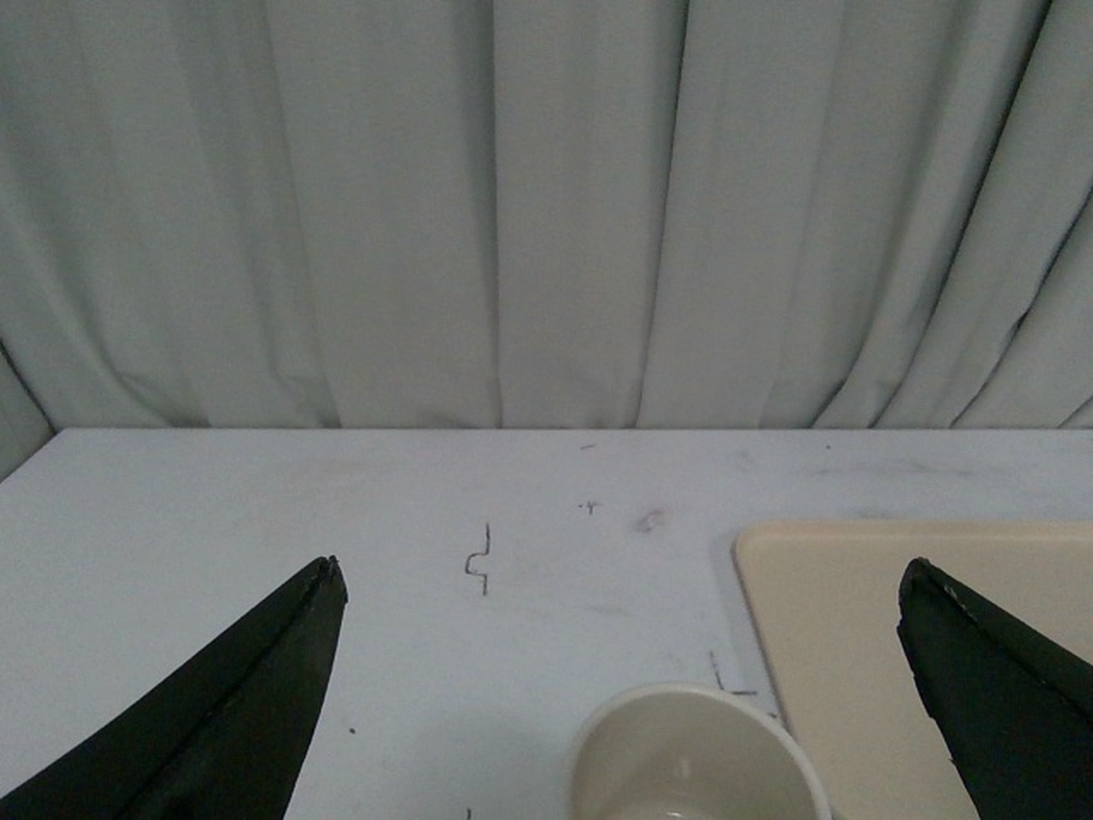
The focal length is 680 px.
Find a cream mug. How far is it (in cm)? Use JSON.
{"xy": [692, 759], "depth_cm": 30.4}
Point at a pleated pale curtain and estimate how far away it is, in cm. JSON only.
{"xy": [547, 205], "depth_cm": 47.8}
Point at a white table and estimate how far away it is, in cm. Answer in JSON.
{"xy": [258, 515], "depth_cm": 51.4}
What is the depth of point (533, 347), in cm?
55.2
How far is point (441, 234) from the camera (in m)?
0.495
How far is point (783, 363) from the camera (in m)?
0.570
